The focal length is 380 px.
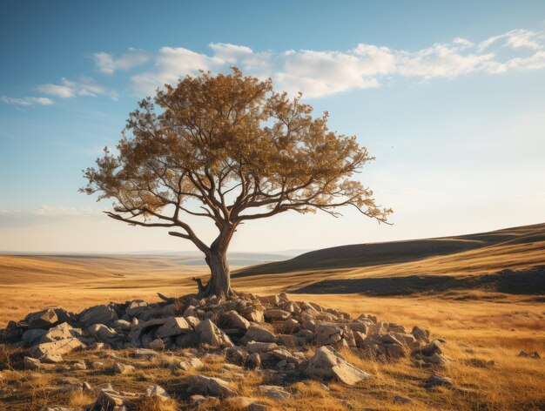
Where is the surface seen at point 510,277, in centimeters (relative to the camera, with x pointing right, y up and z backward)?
(3178, -959, -5019)

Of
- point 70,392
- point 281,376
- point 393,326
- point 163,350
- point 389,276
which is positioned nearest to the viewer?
point 70,392

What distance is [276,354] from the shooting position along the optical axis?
14.3 meters

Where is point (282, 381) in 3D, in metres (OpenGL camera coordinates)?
(0.32, -5.63, -12.02)

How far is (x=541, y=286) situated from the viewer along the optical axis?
1834 inches

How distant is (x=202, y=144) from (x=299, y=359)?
14748 mm

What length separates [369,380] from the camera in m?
12.3

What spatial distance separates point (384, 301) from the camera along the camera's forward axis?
154 ft

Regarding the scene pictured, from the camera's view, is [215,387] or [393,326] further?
[393,326]

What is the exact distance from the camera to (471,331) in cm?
2633

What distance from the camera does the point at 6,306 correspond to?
36531mm

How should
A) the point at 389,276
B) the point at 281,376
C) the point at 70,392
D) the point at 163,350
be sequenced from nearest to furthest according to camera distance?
the point at 70,392
the point at 281,376
the point at 163,350
the point at 389,276

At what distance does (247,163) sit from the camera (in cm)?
2294

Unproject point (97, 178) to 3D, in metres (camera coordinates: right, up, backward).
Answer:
(-11.52, 1.81, -24.81)

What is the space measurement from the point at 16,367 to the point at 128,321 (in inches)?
244

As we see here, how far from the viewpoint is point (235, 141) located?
22.6 meters

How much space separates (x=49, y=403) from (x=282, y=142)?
18.3 m

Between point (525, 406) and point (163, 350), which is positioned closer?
point (525, 406)

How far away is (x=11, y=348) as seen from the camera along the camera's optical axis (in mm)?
14539

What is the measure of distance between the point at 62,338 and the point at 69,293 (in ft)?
171

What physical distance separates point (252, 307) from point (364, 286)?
45.8 m

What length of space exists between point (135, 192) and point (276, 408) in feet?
67.2

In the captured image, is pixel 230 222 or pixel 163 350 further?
pixel 230 222
